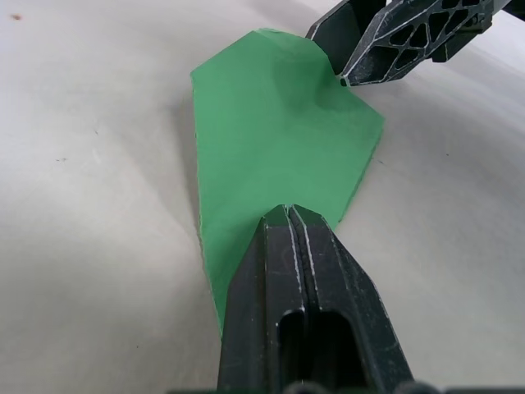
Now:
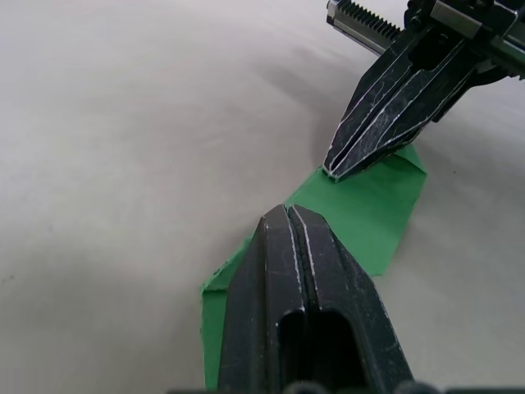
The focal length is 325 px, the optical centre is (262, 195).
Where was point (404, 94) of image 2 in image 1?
moved
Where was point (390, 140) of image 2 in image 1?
moved
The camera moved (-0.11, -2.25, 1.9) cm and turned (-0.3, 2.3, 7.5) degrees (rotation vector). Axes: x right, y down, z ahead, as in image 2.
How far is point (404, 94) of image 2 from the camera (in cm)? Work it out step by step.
Same point in image 1: it moved, so can't triangulate
Depth ≈ 11.8 cm
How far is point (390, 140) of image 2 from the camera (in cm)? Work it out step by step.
Same point in image 1: it moved, so can't triangulate
Depth ≈ 12.0 cm
